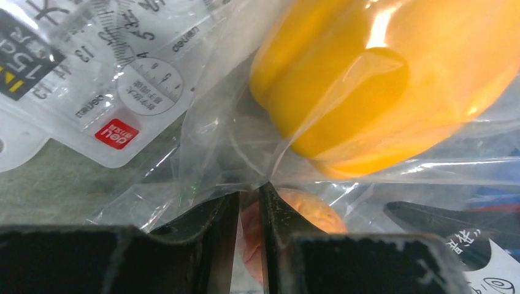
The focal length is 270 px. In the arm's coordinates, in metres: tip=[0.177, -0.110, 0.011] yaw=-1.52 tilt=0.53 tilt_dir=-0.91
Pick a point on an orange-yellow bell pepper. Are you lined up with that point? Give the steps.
Orange-yellow bell pepper: pixel (378, 71)
Going straight down, the gripper lands at: (243, 171)
Gap right in the picture: about 0.033 m
Gap up in the picture: about 0.069 m
Picture right, in the arm's axes = (cos(yaw), sin(yaw)) = (cos(-1.52), sin(-1.52)) = (0.051, -0.999)
Picture up, in the arm's axes = (-sin(yaw), cos(yaw)) = (0.999, 0.051)
Move = gap right * picture right + gap up * picture up = 0.033 * (0.051, -0.999) + 0.069 * (0.999, 0.051) = (0.071, -0.029) m
New position = tip + move = (0.177, -0.110) + (0.071, -0.029) = (0.248, -0.139) m
Length of the move = sqrt(0.071^2 + (-0.029)^2) = 0.077 m
Lined up (within 0.02 m)? 0.077 >= 0.02, so no
